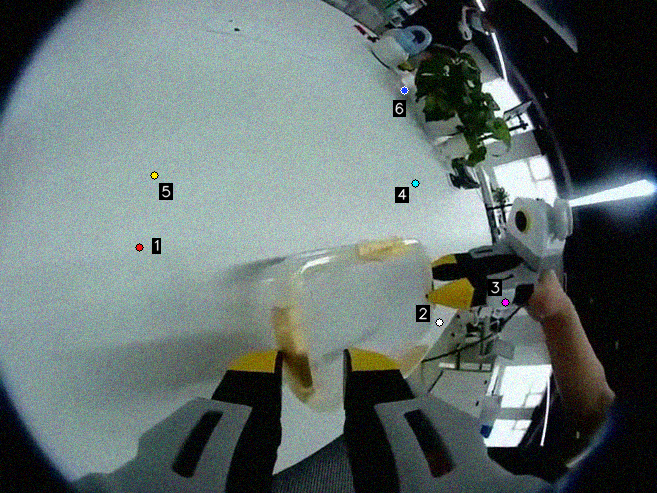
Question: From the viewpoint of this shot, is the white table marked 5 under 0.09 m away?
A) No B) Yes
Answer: A)

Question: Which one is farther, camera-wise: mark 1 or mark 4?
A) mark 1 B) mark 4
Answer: B)

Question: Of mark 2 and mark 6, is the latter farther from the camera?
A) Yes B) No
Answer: A)

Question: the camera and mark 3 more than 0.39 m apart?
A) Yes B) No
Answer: B)

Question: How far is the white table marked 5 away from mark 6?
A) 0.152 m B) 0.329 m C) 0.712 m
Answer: C)

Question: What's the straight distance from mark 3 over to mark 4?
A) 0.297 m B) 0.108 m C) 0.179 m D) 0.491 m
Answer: A)

